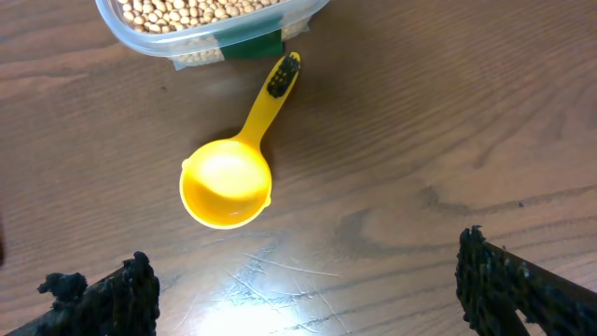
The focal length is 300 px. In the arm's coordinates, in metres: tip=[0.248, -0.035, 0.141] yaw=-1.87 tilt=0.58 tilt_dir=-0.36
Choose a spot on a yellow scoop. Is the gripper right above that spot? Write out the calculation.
Yellow scoop: pixel (225, 175)
Where the gripper would land: (287, 237)
Error right in the image ~ -0.048 m
Error up in the image ~ 0.046 m
Image right, in the arm's axes = (cos(yaw), sin(yaw)) = (cos(-1.87), sin(-1.87)) = (-0.295, -0.956)
Image up, in the arm's axes = (-sin(yaw), cos(yaw)) = (0.956, -0.295)
Move = error right * image right + error up * image up = -0.048 * (-0.295, -0.956) + 0.046 * (0.956, -0.295) = (0.058, 0.032) m
Goal = tip + move = (0.248, -0.035) + (0.058, 0.032) = (0.306, -0.003) m
Length of the move = sqrt(0.058**2 + 0.032**2) = 0.066 m
Lined up (within 0.02 m)? 0.066 >= 0.02, so no
